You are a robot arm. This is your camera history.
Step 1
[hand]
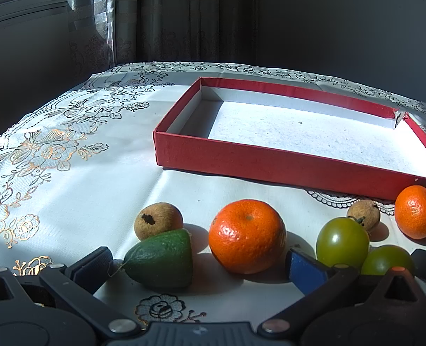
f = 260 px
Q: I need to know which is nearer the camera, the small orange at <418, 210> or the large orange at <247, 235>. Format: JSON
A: {"result": "large orange"}
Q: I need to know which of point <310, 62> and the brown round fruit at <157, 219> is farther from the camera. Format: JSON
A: {"result": "point <310, 62>"}
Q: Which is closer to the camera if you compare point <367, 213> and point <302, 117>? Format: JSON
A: {"result": "point <367, 213>"}
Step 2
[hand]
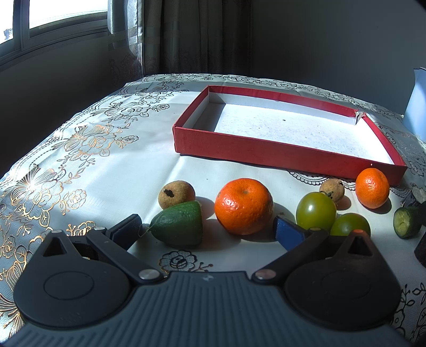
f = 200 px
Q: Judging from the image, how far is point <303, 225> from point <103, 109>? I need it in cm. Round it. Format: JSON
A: {"result_cm": 40}
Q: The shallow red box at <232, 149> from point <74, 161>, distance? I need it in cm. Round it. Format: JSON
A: {"result_cm": 20}
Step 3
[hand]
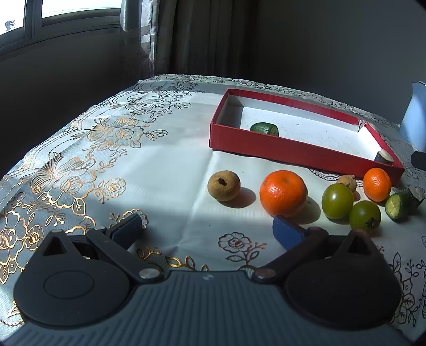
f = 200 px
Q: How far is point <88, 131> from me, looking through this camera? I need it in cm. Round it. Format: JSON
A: {"result_cm": 27}
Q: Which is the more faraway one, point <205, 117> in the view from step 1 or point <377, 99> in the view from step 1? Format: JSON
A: {"result": "point <377, 99> in the view from step 1"}
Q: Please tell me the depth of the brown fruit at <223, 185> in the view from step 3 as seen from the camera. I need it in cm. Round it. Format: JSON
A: {"result_cm": 17}
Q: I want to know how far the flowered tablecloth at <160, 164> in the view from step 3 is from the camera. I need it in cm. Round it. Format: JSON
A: {"result_cm": 22}
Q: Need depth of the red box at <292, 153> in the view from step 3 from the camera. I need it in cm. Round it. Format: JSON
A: {"result_cm": 22}
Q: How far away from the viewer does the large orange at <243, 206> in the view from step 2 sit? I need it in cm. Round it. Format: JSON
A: {"result_cm": 13}
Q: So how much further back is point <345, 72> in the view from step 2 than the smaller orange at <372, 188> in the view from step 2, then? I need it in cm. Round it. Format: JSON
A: {"result_cm": 80}
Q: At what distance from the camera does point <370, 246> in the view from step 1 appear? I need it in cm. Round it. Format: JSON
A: {"result_cm": 16}
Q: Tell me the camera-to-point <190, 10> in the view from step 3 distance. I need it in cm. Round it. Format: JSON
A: {"result_cm": 57}
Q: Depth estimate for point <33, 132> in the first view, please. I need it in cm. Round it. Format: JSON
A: {"result_cm": 29}
